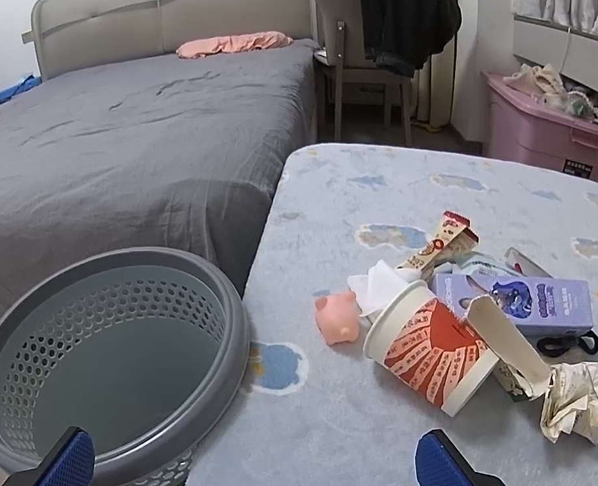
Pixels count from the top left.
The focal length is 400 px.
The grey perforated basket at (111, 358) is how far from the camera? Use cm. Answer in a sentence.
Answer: The grey perforated basket at (111, 358) has a depth from the camera of 44.4 centimetres.
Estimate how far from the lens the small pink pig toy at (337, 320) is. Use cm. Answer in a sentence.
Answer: Relative to the camera, the small pink pig toy at (337, 320) sits at a depth of 31.3 centimetres.
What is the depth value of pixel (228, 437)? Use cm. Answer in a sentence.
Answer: The z-distance from the camera to pixel (228, 437) is 24.9 centimetres.
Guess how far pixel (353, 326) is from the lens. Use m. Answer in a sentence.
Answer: The z-distance from the camera to pixel (353, 326) is 0.313 metres.
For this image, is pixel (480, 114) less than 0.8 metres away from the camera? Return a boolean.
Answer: False
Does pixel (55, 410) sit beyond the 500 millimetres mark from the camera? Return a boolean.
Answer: False
